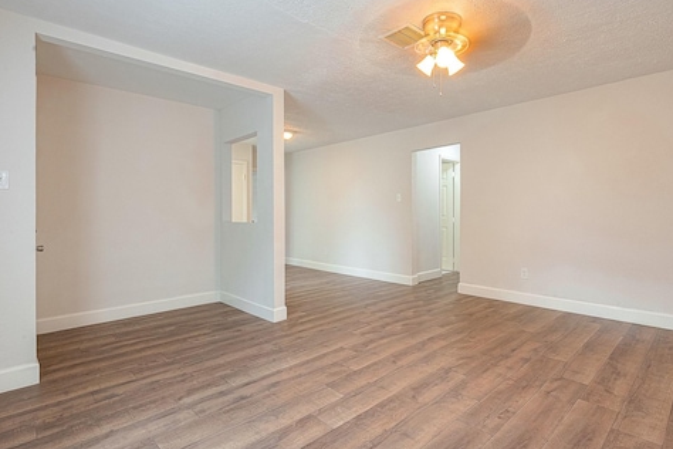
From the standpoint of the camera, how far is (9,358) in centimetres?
258

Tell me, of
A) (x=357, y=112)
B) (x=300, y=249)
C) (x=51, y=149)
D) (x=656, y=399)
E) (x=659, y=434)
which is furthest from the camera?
(x=300, y=249)

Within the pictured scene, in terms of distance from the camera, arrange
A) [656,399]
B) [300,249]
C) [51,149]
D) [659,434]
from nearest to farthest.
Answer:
[659,434] → [656,399] → [51,149] → [300,249]

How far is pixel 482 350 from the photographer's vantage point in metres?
2.85

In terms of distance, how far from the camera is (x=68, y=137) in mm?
3847

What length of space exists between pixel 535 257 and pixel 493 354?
183 cm

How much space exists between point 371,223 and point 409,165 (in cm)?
126

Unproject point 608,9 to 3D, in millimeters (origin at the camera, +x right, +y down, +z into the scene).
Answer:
(1751, -1384, 2074)

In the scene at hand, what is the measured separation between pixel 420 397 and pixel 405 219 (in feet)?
11.9

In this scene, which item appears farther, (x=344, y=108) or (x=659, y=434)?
(x=344, y=108)

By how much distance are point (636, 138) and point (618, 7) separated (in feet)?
5.72

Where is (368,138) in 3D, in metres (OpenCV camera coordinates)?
(0.58, -1.49, 6.07)

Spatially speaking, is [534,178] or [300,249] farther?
[300,249]

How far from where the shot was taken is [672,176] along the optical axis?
3027 millimetres

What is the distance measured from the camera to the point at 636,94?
3.19 metres

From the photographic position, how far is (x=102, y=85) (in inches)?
155

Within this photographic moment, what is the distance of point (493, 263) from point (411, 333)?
6.03 feet

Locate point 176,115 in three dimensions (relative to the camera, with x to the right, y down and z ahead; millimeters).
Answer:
(-1865, -1304, 4426)

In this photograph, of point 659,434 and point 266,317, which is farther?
point 266,317

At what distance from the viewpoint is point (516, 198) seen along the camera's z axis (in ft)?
13.8

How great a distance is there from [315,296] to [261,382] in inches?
98.4

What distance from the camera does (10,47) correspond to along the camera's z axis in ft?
8.32

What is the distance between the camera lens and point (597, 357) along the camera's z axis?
2599mm
